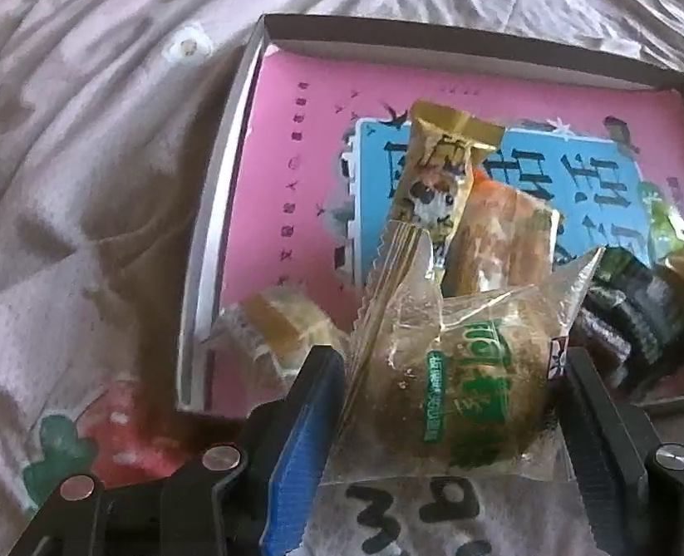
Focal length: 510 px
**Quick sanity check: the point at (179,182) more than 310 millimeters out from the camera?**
no

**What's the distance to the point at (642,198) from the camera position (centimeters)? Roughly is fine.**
approx. 25 centimeters

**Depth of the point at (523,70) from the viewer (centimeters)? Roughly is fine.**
approx. 29 centimeters

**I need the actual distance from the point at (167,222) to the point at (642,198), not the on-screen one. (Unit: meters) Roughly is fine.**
approx. 0.25 meters

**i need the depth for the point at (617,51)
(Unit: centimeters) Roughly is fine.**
approx. 35 centimeters

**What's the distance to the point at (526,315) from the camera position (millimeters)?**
approx. 108 millimeters

